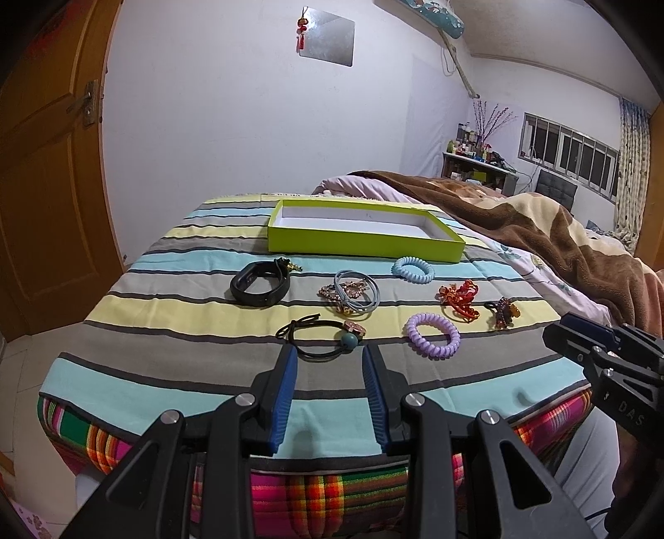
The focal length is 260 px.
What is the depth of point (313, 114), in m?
1.292
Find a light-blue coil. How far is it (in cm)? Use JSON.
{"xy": [412, 270], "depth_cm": 31.6}
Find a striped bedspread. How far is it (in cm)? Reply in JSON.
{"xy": [174, 299], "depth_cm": 22.6}
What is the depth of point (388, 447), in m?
0.065
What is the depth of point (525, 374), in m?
0.171
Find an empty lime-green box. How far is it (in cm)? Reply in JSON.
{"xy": [365, 243], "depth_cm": 32.2}
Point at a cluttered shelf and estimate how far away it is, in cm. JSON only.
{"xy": [477, 157], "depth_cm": 205.0}
